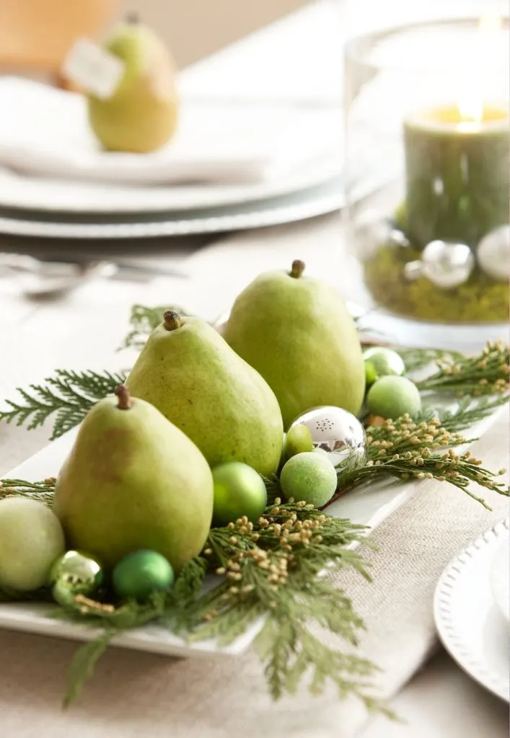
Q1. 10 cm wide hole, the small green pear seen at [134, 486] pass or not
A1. yes

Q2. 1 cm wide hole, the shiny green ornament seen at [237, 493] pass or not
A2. no

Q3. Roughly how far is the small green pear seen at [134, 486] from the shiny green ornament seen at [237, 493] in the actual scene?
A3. 6 cm

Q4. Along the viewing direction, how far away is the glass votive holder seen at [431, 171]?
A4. 109 cm

